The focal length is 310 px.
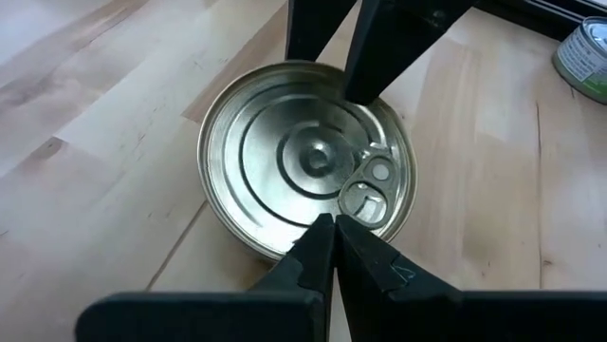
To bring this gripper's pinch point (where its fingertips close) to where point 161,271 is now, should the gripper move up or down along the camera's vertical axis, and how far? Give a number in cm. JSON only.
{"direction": "down", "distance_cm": 2.2}

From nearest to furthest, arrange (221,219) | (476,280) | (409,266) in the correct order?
(409,266)
(221,219)
(476,280)

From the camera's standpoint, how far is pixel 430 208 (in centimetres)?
16.9

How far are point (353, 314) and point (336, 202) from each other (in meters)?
0.044

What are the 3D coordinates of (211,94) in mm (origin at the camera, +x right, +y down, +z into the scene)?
(-56, -47, 181)

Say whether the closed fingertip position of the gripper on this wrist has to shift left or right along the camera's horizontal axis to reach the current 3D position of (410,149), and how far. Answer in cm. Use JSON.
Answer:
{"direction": "right", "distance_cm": 3.3}

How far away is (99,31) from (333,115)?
16.8 cm

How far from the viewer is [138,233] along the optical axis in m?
0.134

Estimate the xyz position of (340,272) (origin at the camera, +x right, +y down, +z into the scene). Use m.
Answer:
(0.010, 0.029, 0.091)

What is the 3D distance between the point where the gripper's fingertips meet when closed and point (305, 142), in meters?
0.035

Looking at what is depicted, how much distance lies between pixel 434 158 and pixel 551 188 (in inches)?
3.13

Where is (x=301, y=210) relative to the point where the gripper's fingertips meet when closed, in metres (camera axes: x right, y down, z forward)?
(-0.012, -0.006, 0.002)

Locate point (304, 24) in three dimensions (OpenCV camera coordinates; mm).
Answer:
(-1, -77, 158)

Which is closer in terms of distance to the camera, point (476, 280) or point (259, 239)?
point (259, 239)

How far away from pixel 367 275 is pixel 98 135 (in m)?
0.153

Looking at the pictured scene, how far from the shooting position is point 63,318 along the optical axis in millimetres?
113

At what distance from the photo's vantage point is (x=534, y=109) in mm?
232

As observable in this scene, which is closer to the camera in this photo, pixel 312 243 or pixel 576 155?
pixel 312 243

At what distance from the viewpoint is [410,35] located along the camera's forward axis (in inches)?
3.94

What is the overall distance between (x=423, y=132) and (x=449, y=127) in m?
0.021

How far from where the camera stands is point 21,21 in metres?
0.183

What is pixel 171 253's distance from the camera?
13.2cm

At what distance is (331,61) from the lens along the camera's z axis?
0.218 meters

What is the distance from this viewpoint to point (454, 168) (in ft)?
0.613

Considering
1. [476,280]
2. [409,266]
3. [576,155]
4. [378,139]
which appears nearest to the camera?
[409,266]

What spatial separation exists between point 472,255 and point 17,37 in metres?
0.281

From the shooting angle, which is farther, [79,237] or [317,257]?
[79,237]
